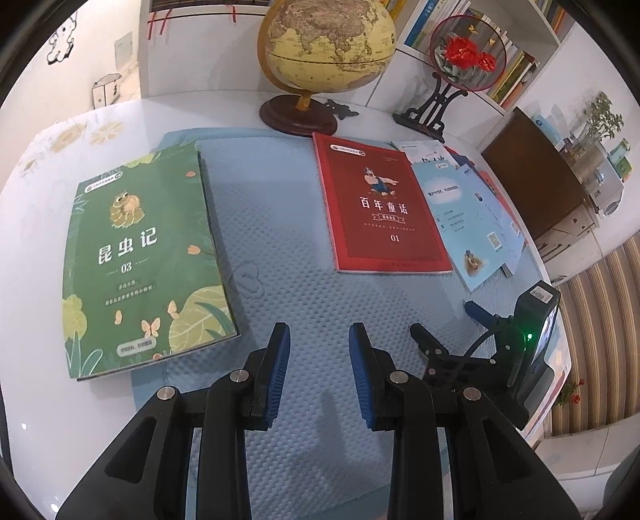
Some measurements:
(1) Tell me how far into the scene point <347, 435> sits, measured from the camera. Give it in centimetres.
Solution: 17.6
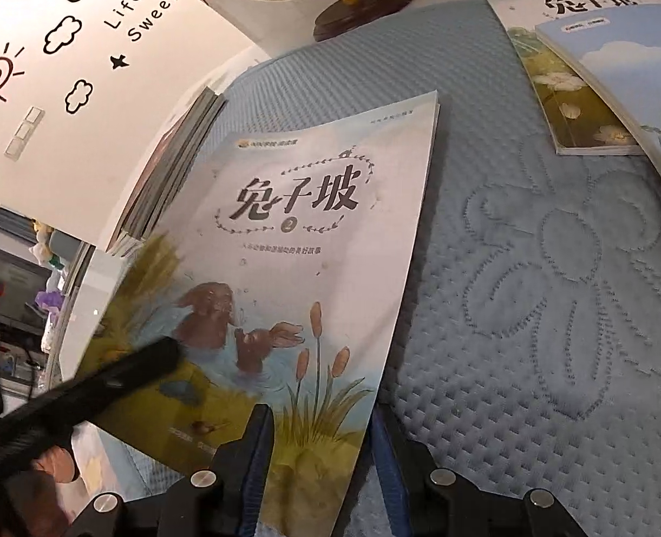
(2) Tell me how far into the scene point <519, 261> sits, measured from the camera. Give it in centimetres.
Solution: 10.9
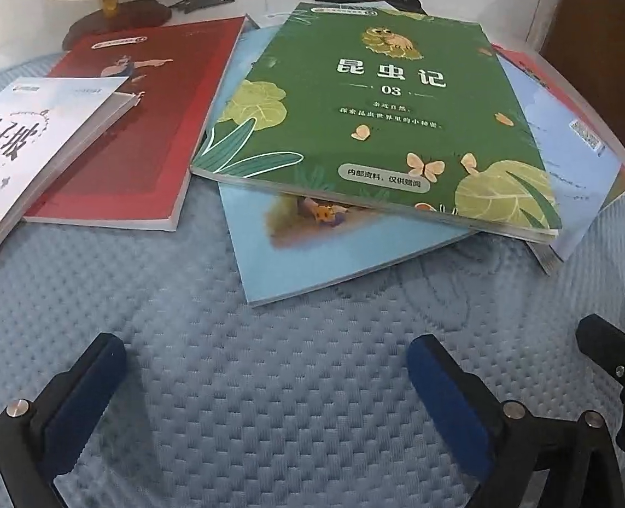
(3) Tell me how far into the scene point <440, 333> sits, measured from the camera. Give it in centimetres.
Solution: 12.2
